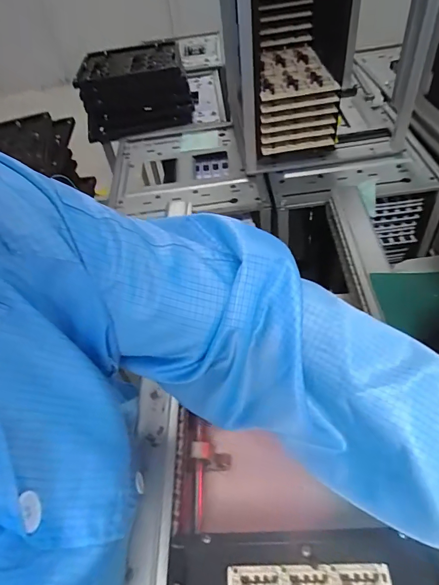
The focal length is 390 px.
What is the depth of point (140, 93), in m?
0.961
